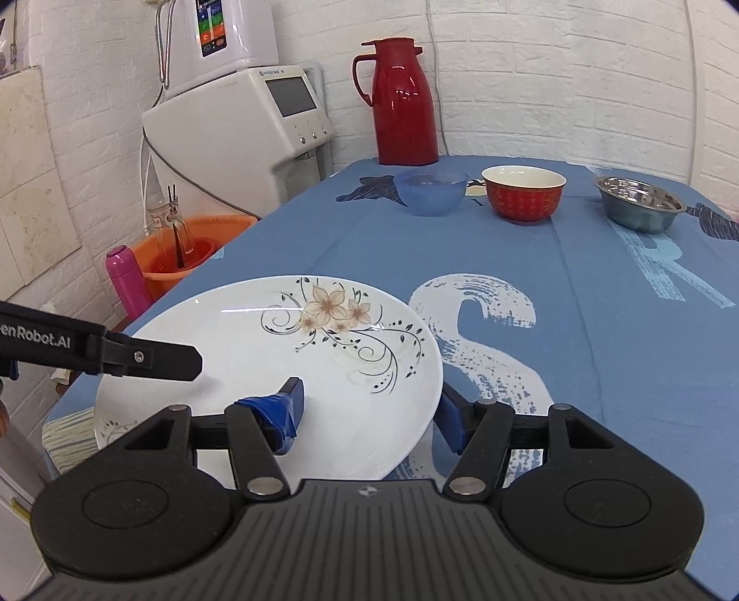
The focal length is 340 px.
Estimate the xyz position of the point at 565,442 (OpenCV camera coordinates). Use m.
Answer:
(0.046, 0.033, 0.066)

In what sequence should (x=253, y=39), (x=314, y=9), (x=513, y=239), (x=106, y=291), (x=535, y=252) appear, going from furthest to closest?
(x=106, y=291)
(x=314, y=9)
(x=253, y=39)
(x=513, y=239)
(x=535, y=252)

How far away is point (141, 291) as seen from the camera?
55.3 cm

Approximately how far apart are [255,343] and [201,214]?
77.5cm

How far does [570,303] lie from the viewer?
9.99 inches

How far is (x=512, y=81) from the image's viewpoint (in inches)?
24.62

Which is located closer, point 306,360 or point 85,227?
point 306,360

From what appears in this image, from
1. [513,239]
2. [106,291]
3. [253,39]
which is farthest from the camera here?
[106,291]

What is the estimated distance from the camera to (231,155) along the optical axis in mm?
694

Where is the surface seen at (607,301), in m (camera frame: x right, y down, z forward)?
(0.207, 0.000, 0.248)

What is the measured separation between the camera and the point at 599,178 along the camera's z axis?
398 millimetres

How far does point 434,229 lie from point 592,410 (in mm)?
284

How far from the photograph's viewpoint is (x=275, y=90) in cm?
62.9

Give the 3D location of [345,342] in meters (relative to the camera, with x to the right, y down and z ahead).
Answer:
(-0.013, 0.022, 0.187)

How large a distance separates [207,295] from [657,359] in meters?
0.316

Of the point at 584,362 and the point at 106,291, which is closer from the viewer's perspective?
the point at 584,362

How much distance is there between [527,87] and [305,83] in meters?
0.537

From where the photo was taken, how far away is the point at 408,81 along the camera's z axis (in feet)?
2.058

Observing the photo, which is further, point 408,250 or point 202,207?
point 202,207

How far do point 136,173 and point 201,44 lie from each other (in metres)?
0.437

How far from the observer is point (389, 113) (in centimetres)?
66.6

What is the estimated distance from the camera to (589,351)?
207 mm

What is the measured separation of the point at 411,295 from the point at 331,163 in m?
0.718
